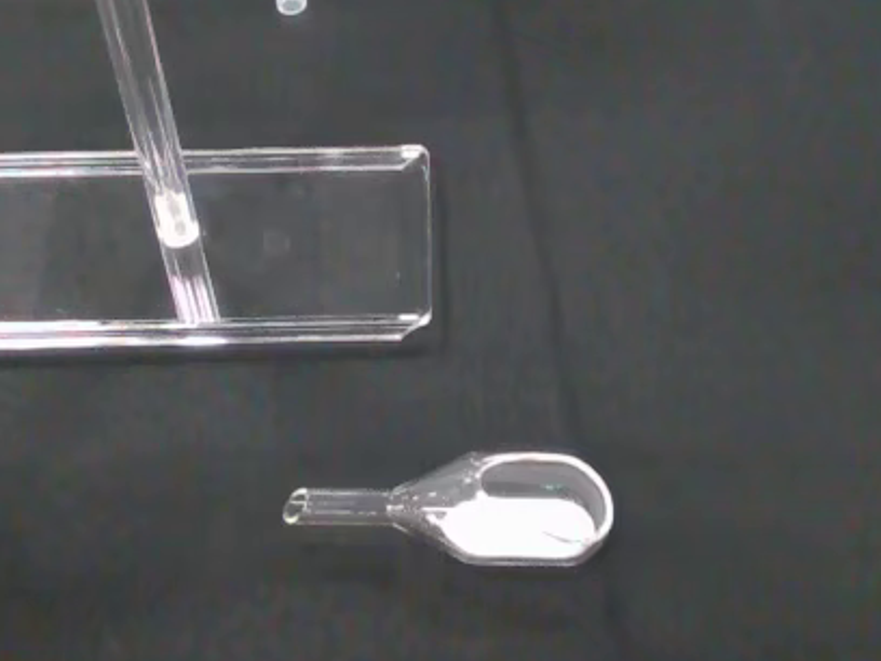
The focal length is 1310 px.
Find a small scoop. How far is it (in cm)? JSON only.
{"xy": [495, 508], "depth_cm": 42.7}
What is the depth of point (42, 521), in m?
0.44
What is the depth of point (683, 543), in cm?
43.2
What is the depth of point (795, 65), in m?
0.59
